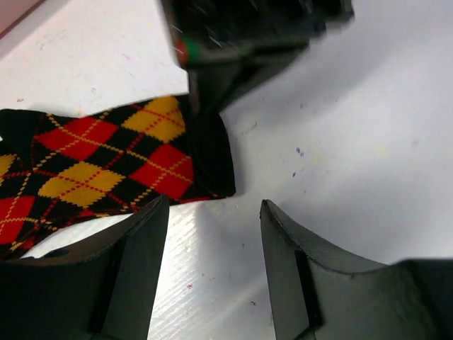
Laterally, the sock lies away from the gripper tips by 10.3 centimetres left.
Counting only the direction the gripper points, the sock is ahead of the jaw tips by 4.2 centimetres.
